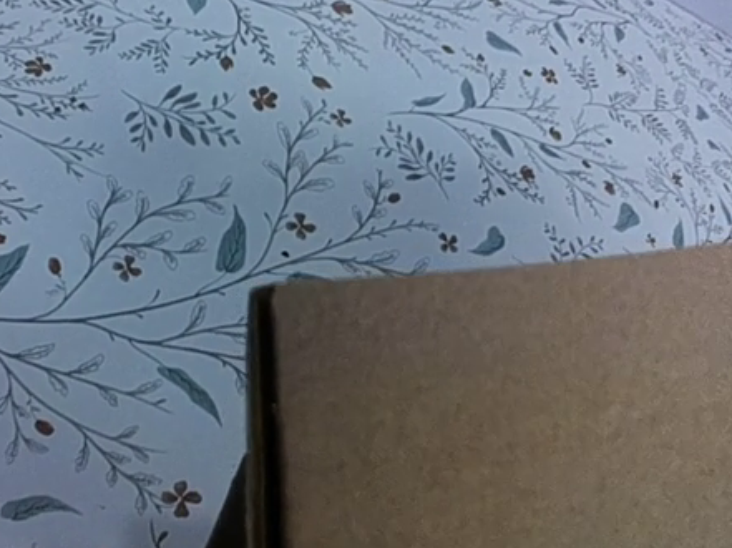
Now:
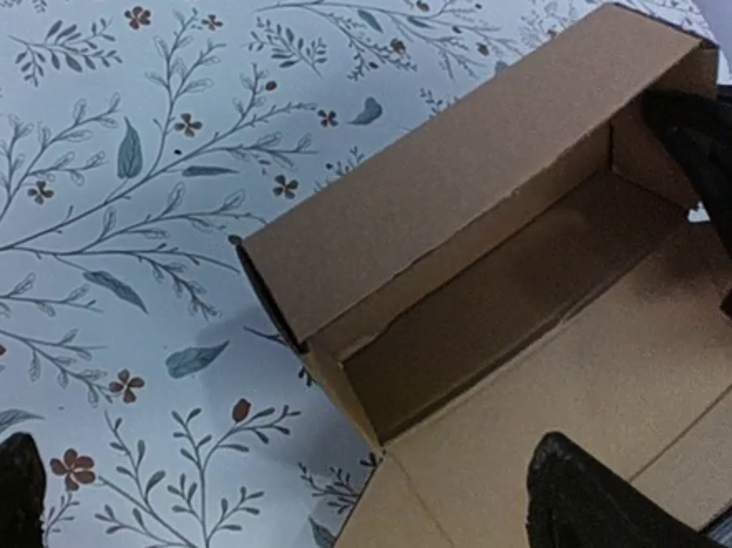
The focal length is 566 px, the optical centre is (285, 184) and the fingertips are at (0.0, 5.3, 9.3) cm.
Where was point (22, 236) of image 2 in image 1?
[97, 312]
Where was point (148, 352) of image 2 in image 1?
[213, 468]
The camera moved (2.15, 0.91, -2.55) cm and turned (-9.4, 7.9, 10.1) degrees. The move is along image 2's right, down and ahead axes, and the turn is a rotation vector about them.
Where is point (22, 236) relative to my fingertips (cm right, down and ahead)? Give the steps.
Match in image 1: (97, 312)
Lens distortion: too large to triangulate
Estimated depth ~ 25.2 cm
Right of the camera ~ -12.7 cm
Down from the camera ~ 2.5 cm
Offset = (right, down, depth) - fingertips = (-12.7, 2.5, 25.2) - (0.0, 5.3, 9.3) = (-12.7, -2.8, 15.9) cm
Would the fingertips close on that exact spot? no
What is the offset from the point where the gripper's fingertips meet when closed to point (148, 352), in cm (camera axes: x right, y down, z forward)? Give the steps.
Match in image 1: (213, 468)
Lens distortion: too large to triangulate
Estimated depth ~ 24.9 cm
Right of the camera ~ -6.4 cm
Down from the camera ~ 7.8 cm
Offset = (right, down, depth) - fingertips = (-6.4, 7.8, 24.9) - (0.0, 5.3, 9.3) = (-6.4, 2.5, 15.6) cm
Would the fingertips close on that exact spot? no
